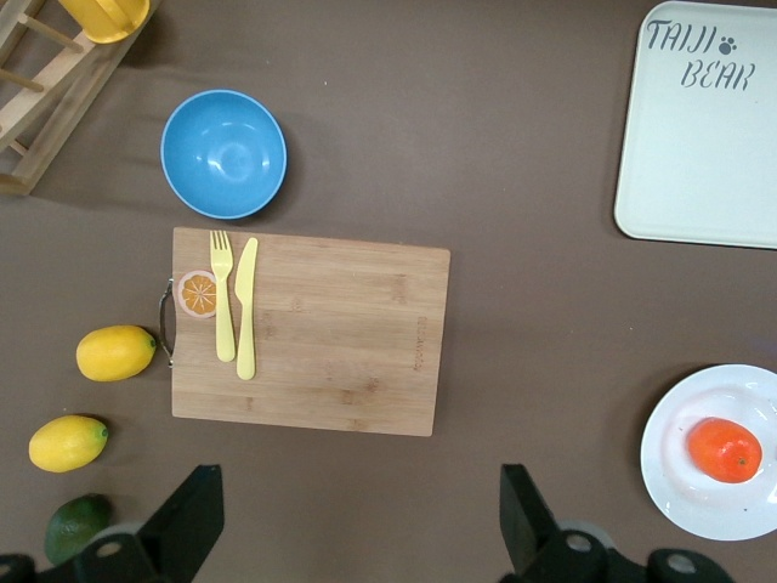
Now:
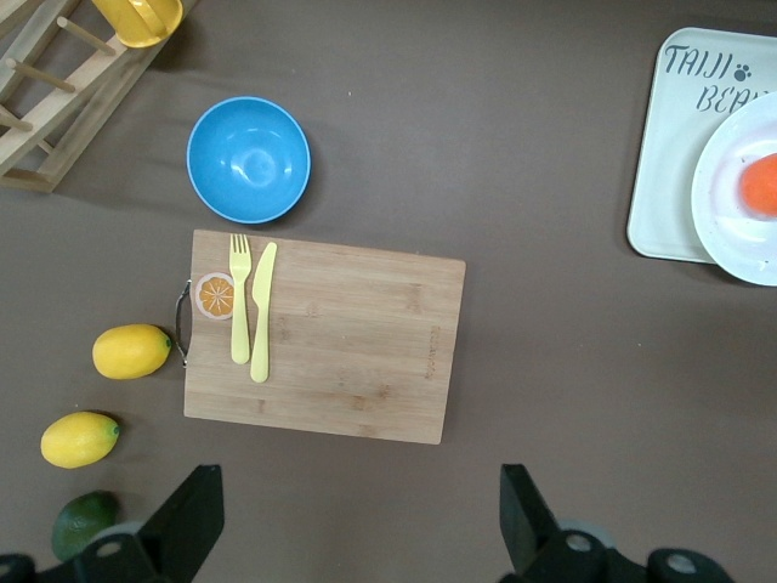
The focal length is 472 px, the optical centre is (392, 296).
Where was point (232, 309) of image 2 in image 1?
[215, 306]
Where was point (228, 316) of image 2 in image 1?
[212, 314]
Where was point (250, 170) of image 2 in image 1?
[227, 165]
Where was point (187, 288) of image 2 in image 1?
[169, 287]
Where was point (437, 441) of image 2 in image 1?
[429, 433]
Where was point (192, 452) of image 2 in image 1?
[182, 452]
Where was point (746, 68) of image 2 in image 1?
[731, 41]
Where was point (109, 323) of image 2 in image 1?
[92, 325]
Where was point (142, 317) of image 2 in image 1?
[125, 318]
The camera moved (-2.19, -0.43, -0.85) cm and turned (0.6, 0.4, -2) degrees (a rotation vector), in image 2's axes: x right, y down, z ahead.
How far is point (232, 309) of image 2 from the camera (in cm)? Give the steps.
Same point in image 1: (215, 306)
Lens distortion: small
With the camera's turn undone = (215, 306) rotated by (-0.6, -0.4, 2) degrees = (211, 305)
Parallax in x = 211 - 232 = -21 px
Pixels from centre = 211 - 392 = -181 px
Depth = (focal length * move right - pixels from centre * move ahead) / parallax = (472 * (-2.19) - (-181) * (-0.85)) / (-21) = (-1033.68 - 153.85) / (-21) = -1187.53 / (-21) = 56.5 cm
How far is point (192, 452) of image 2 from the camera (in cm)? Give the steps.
Same point in image 1: (182, 452)
Lens distortion: small
With the camera's turn undone = (182, 452) rotated by (-0.6, -0.4, 2) degrees = (172, 450)
Parallax in x = 172 - 192 = -20 px
Pixels from centre = 172 - 392 = -220 px
Depth = (focal length * move right - pixels from centre * move ahead) / parallax = (472 * (-2.19) - (-220) * (-0.85)) / (-20) = (-1033.68 - 187) / (-20) = -1220.68 / (-20) = 61.0 cm
